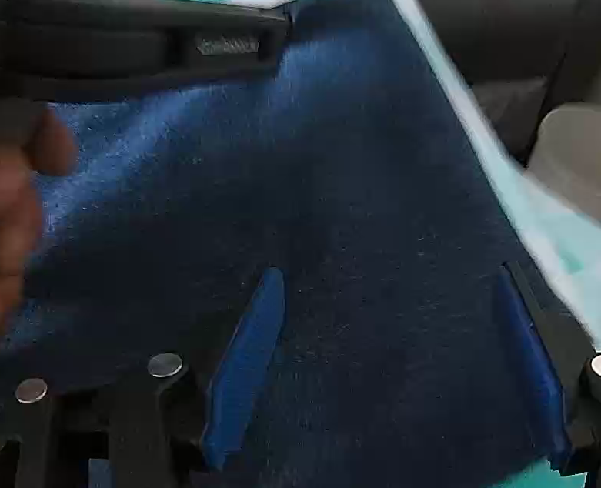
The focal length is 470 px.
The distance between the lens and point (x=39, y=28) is 7.7 centimeters.
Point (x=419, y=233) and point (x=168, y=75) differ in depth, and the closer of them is point (x=168, y=75).
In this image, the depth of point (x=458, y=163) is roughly 14.9 centimeters.
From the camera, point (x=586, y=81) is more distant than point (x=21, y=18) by 68.8 centimeters.
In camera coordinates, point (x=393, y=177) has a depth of 15.2 centimeters.
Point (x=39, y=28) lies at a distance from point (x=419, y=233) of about 11.8 centimeters.
